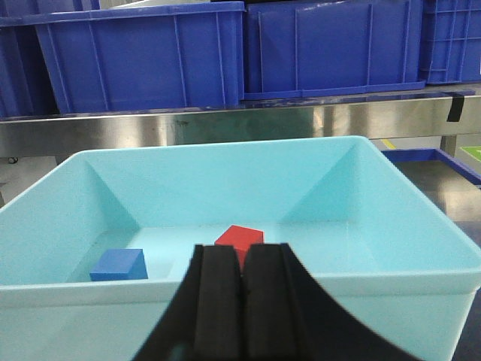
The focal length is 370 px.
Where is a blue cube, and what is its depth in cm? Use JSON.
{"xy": [119, 263], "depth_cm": 32.4}
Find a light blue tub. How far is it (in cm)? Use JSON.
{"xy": [378, 244], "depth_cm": 34.4}
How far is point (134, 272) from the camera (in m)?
0.323
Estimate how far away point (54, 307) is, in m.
0.202
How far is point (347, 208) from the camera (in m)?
0.419
